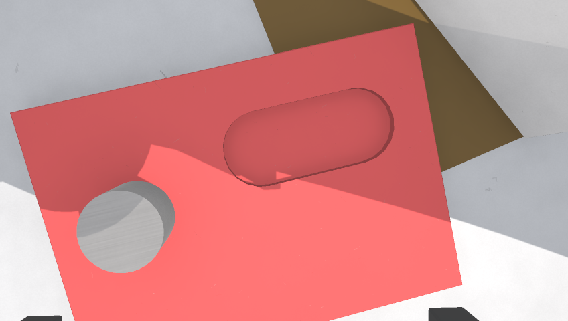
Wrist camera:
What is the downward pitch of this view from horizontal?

82 degrees.

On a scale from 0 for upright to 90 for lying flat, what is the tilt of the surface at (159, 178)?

90 degrees.

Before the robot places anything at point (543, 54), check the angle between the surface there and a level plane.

75 degrees.

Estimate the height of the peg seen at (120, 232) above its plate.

31 mm.

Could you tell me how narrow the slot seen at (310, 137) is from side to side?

42 mm.

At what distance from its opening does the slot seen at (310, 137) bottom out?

6 mm.

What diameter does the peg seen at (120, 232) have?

40 mm.

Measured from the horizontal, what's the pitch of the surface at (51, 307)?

0 degrees.

